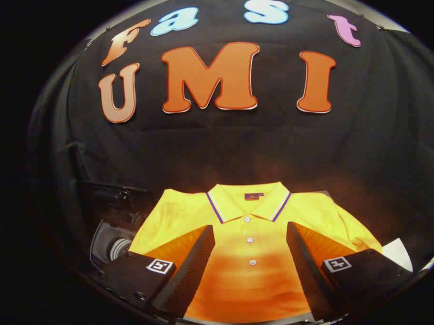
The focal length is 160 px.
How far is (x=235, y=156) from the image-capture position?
0.693 metres

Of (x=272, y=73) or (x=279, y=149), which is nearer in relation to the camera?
(x=272, y=73)

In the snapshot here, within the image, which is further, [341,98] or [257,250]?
[341,98]

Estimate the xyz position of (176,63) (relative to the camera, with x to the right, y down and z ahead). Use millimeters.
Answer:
(-190, -447, 492)

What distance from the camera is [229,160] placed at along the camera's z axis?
70.9 cm

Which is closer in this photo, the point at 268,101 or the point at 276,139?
the point at 268,101

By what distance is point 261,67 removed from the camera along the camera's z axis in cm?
47.1

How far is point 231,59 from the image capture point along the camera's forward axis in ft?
1.529

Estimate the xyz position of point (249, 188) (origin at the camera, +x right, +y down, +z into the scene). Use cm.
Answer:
(6.9, 6.6, 33.5)

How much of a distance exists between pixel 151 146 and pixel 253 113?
0.505 m

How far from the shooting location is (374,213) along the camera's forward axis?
0.584 metres

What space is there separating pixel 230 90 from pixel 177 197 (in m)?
0.467

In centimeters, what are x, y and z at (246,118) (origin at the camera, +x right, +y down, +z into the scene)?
(11.2, -20.1, 59.4)

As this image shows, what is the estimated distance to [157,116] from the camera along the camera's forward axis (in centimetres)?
63.4

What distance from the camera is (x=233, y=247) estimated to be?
19.9 centimetres

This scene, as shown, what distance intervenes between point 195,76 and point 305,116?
1.569ft

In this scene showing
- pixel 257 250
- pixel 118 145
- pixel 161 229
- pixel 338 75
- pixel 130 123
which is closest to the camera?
pixel 257 250

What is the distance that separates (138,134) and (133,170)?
27.0cm

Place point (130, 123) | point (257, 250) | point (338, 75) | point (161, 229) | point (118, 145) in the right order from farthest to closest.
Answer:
1. point (118, 145)
2. point (130, 123)
3. point (338, 75)
4. point (161, 229)
5. point (257, 250)

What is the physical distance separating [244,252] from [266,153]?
544mm

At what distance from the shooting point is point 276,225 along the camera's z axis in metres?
0.223

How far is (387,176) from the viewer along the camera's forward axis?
507 mm

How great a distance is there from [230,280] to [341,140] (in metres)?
0.761
